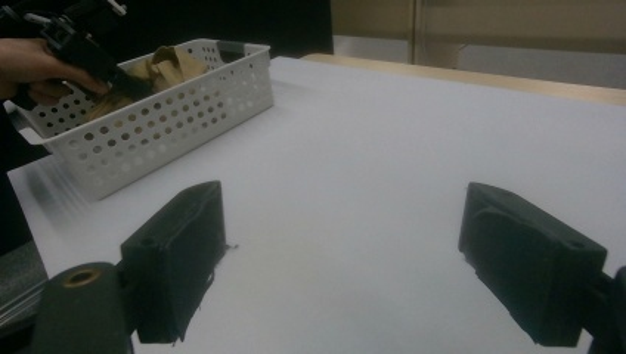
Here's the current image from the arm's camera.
For this image, determine the depth of the cloth at pixel (166,62). -> Approximately 0.431 m
Order pixel (360,142) and pixel (563,301) by distance to the camera: which is closest? -> Pixel (563,301)
The basket wall at pixel (169,111) is how far from pixel (563,301)? -> Approximately 0.388 m
Can you tell if the basket wall at pixel (169,111) is more than 0.18 m away from the camera? Write 1 for yes and 0 for no. -> 1
does pixel (186,109) sit closer to the lens than pixel (297,325) does
Write 1 for yes and 0 for no. -> 0
Tell me which of pixel (208,111) and pixel (397,19) sits nearer to the lens. -> Pixel (208,111)
Q: distance between the cloth at pixel (166,62) and pixel (208,111)? -> Approximately 0.100 m
What's the z-distance of pixel (334,334) from the camera? -> Approximately 0.195 m
